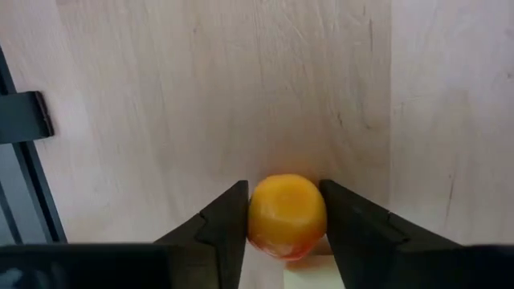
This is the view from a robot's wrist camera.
Q1. Planning a pinch grasp on the small orange fruit: how wide is it? Round it. Write numbers in words.
A1. Three centimetres.

